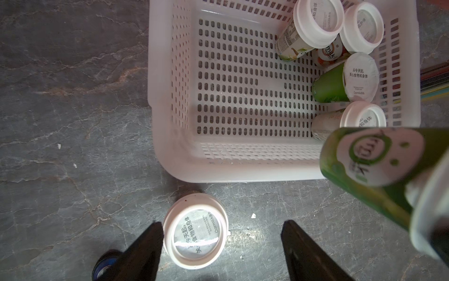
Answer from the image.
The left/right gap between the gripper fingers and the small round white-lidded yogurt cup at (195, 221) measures 0.031 m to the left.
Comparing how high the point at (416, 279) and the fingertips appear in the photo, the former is lower.
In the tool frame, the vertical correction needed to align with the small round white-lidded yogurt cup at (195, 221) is 0.069 m down.
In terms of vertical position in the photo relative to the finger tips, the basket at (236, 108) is further up.
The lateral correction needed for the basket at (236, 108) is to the right.
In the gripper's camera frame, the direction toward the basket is up.
